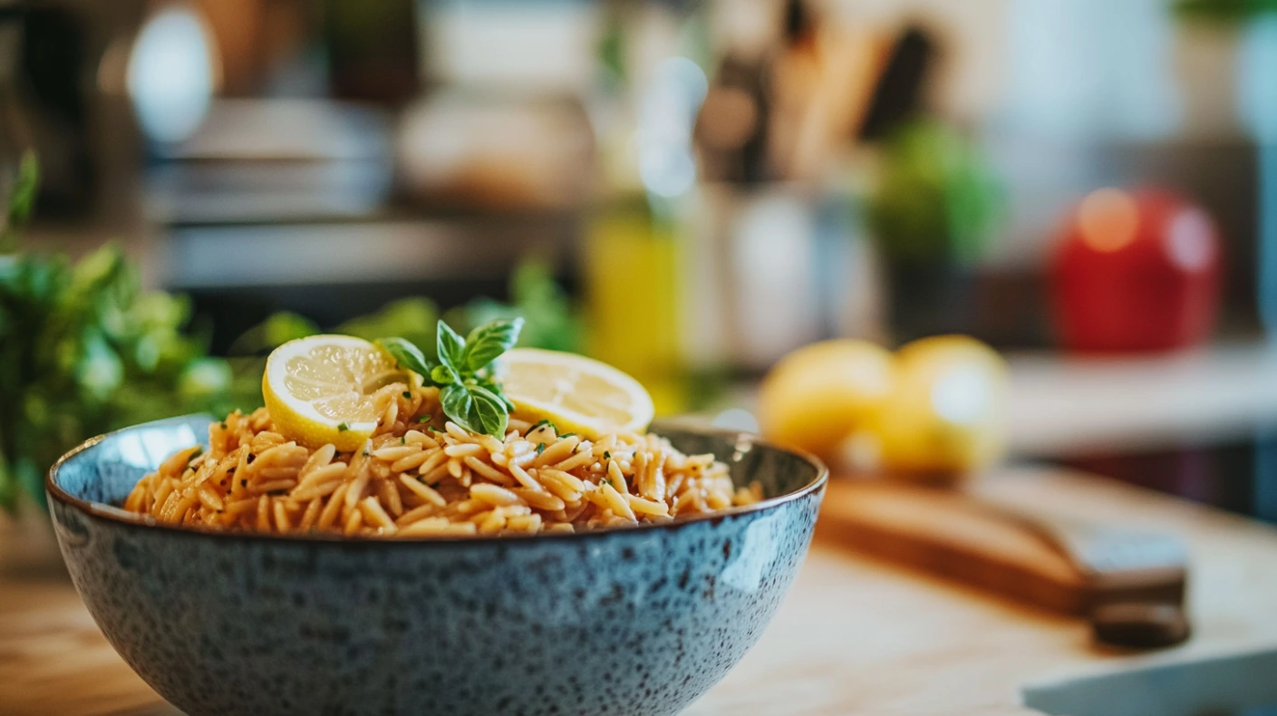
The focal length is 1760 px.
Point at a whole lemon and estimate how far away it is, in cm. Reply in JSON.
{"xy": [943, 407], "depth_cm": 67.3}
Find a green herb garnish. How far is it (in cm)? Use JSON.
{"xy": [465, 372], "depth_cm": 44.6}
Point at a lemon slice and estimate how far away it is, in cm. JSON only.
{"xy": [574, 393], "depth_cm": 48.2}
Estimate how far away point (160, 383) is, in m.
0.586
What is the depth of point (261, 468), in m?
0.416
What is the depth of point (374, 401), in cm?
44.0
